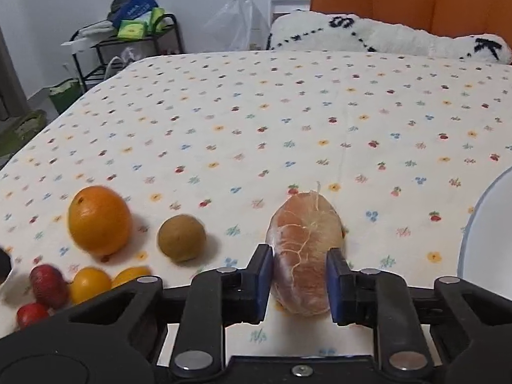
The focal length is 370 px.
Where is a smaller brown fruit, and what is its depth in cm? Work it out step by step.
Position in the image: (182, 238)
Opposite edges: (175, 215), (188, 261)
Span in pixels = sqrt((188 - 175)**2 + (261 - 215)**2) = 48 px
Actual span ~ 2.5 cm
Depth = focal length * actual span / span in pixels = 370 * 2.5 / 48 = 19.3 cm
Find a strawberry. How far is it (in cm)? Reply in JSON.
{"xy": [48, 285], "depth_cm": 15.5}
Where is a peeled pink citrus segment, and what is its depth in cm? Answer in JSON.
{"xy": [304, 235], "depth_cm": 14.4}
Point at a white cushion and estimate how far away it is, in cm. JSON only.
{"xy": [389, 38], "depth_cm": 60.7}
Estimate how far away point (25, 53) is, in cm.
194.7
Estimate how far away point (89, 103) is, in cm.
36.5
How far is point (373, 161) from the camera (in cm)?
24.7
